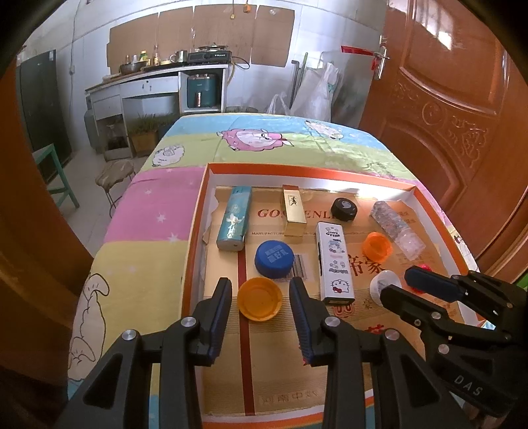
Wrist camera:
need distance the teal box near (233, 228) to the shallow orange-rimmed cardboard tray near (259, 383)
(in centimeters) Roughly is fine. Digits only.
12

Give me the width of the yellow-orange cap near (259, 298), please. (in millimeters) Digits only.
30

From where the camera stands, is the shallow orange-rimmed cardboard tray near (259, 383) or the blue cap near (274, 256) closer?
shallow orange-rimmed cardboard tray

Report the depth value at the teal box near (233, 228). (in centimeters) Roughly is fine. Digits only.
17

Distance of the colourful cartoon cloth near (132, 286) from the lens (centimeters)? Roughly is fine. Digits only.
14

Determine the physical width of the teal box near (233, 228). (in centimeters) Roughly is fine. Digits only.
2

